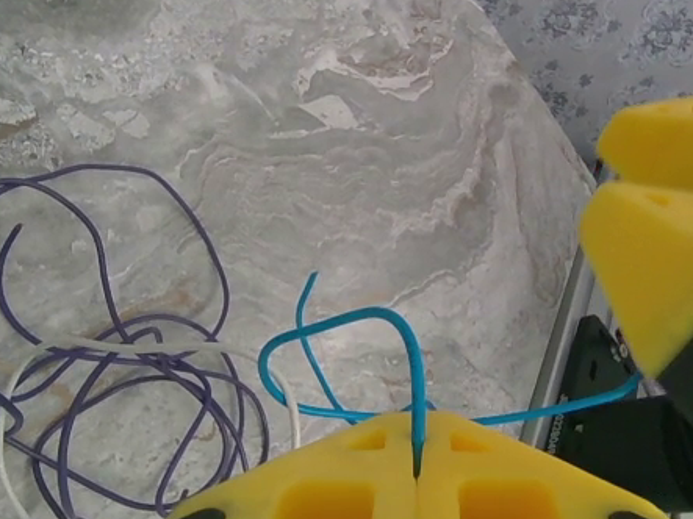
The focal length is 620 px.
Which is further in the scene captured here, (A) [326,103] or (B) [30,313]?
(A) [326,103]

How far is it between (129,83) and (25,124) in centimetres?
4.4

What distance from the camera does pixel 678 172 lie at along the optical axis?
0.563 feet

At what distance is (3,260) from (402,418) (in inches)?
6.26

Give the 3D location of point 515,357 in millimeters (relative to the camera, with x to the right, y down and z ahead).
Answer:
(100, 58, 361)

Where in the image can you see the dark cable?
[110, 313]

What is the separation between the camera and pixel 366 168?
0.323m

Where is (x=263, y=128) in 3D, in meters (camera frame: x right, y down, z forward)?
(-0.038, -0.060, 0.284)

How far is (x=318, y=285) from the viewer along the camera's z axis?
0.278 meters

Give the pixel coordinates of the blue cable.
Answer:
(363,314)

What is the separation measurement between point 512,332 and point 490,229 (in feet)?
0.217

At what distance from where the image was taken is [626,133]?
17.3 centimetres

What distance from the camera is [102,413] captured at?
0.205 metres

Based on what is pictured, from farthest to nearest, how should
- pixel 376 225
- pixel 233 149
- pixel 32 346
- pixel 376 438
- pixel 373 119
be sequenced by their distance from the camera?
pixel 373 119 → pixel 376 225 → pixel 233 149 → pixel 32 346 → pixel 376 438

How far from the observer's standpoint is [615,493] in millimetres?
66

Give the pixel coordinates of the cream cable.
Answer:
(2, 450)

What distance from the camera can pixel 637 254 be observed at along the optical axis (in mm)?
125

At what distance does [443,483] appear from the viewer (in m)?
0.070

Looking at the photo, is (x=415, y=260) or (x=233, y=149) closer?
(x=233, y=149)

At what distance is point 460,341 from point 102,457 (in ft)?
0.622
